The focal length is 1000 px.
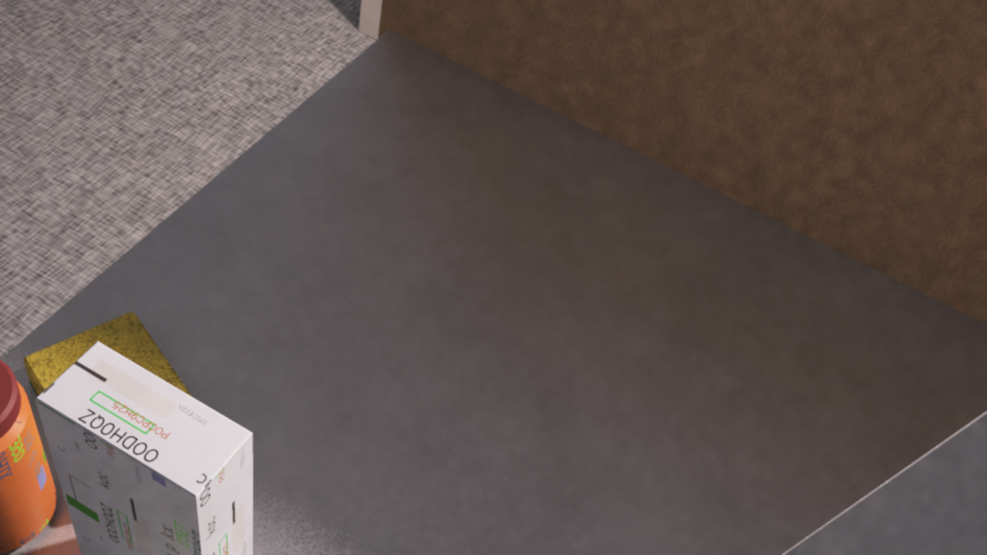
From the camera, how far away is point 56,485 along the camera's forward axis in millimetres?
603

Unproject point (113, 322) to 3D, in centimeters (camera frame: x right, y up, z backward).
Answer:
(-24.8, -2.9, -65.2)

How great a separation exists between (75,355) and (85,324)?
0.054 m

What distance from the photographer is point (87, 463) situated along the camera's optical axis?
0.457 meters

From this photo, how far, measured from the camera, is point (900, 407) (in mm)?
763

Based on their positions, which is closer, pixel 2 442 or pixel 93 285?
pixel 2 442

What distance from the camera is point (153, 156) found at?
208.2 cm

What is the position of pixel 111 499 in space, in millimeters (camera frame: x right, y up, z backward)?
(-180, -105, -472)

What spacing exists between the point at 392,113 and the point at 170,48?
1.623 m

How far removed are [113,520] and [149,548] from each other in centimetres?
2.2

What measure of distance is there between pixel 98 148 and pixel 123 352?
1.575 meters

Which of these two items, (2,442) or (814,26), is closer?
(2,442)

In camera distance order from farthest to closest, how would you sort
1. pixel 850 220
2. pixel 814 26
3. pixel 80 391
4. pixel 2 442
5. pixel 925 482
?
pixel 850 220, pixel 814 26, pixel 2 442, pixel 80 391, pixel 925 482

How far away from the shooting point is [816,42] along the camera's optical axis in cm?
75.5

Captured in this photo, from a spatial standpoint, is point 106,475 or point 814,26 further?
point 814,26

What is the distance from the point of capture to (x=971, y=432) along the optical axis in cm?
15.6

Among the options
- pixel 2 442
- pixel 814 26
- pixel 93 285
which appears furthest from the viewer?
pixel 814 26

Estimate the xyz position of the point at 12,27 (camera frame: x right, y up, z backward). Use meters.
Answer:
(-1.086, 0.565, -2.259)

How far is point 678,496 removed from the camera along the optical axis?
677 mm

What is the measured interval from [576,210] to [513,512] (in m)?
0.289

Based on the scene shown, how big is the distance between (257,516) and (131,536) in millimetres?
127

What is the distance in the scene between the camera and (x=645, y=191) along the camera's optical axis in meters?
0.869

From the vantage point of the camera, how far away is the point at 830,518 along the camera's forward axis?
68.7 centimetres
